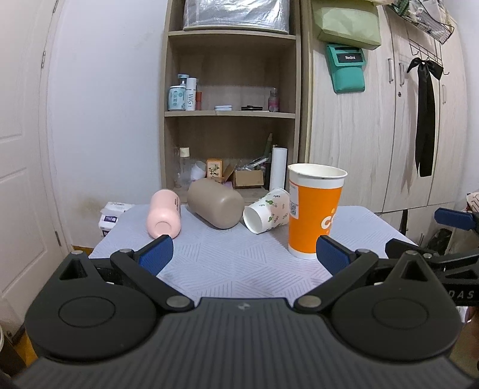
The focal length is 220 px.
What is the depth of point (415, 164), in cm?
70.0
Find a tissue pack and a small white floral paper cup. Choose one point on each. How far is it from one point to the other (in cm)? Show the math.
Tissue pack: at (112, 214), depth ≈ 86.7 cm
Small white floral paper cup: at (266, 211), depth ≈ 38.1 cm
Difference in the image plane ≈ 62.2 cm
Depth difference = 86.7 − 38.1 = 48.6 cm
Straight-line distance = √(difference in the image plane² + depth difference²) = √(62.2² + 48.6²) = 78.9 cm
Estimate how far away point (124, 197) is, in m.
1.134
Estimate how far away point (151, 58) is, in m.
0.947
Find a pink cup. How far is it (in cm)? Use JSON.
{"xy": [164, 215], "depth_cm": 33.5}
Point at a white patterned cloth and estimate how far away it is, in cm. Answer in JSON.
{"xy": [233, 263], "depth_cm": 30.7}
